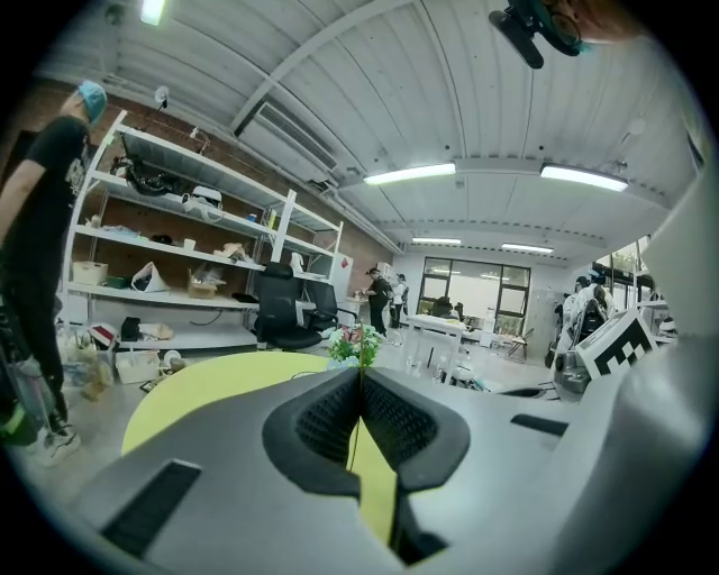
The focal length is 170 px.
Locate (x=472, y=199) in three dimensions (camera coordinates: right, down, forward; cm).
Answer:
(223.1, -167.7, 279.1)

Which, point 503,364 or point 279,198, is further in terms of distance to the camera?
point 503,364

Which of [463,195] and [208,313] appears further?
[463,195]

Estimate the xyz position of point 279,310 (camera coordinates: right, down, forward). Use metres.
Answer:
(-0.888, 0.293, 1.787)

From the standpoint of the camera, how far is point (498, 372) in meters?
2.66

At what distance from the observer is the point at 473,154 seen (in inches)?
69.76

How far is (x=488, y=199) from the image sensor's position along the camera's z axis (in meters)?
2.62

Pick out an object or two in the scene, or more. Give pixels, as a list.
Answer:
- flowers [357, 344]

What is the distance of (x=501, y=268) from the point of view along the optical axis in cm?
468.4

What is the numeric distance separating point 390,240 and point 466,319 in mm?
3647

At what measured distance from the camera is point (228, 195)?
1825 mm

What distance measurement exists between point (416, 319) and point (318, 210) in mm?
2826

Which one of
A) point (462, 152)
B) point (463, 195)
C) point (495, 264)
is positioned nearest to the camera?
point (462, 152)

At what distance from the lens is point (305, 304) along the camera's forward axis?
2.57m

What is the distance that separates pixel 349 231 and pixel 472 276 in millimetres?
4271

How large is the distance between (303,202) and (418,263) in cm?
429.5

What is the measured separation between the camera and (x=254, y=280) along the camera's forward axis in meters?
2.32

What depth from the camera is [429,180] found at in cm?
263.4
